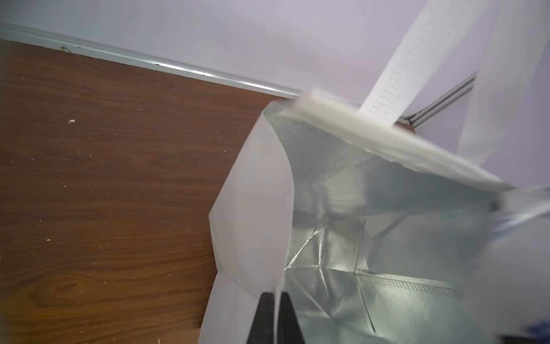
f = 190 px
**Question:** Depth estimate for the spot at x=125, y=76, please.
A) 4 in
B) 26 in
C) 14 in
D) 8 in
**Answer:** C

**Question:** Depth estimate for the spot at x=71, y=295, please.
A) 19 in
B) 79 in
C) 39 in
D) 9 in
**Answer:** D

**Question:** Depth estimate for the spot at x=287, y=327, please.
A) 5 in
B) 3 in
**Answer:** B

